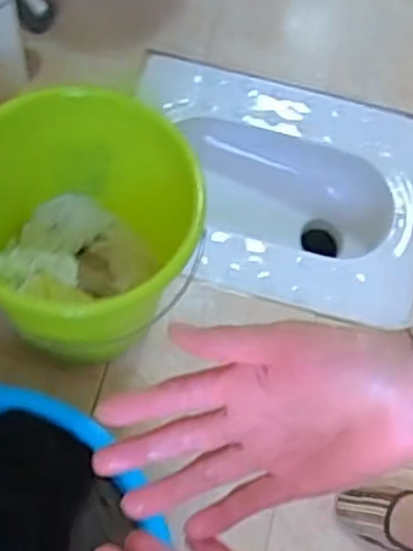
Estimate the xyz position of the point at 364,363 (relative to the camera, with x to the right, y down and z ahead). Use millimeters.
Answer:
(72, 41, 337)

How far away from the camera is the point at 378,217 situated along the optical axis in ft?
4.642

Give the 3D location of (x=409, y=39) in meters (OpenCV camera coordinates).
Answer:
(0.415, -0.481, 1.583)

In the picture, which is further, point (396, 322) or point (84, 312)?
point (396, 322)

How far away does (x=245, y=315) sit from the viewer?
1.185 metres

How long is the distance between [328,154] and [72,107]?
1.900 ft

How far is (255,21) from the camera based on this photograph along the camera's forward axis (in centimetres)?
158.5

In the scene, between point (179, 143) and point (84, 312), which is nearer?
point (84, 312)

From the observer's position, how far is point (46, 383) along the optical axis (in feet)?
3.507

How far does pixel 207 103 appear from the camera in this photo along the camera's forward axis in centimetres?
137.1

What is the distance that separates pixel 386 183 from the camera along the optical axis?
1376 mm

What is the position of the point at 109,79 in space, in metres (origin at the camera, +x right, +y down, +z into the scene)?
(-0.180, -0.354, 1.348)

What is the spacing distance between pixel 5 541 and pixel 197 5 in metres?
1.160

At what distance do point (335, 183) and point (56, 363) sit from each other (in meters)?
0.633

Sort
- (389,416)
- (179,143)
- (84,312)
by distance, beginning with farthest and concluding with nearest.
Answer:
(179,143), (84,312), (389,416)

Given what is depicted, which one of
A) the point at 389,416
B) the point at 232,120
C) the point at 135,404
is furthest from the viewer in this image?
the point at 232,120

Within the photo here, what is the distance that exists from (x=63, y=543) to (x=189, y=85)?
2.839 feet

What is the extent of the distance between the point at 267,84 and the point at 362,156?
21.8cm

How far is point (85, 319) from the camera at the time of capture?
0.832 meters

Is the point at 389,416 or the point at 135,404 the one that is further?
the point at 135,404

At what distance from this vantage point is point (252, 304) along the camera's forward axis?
46.96 inches

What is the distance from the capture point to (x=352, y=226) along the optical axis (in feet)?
4.669

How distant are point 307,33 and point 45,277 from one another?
35.05 inches
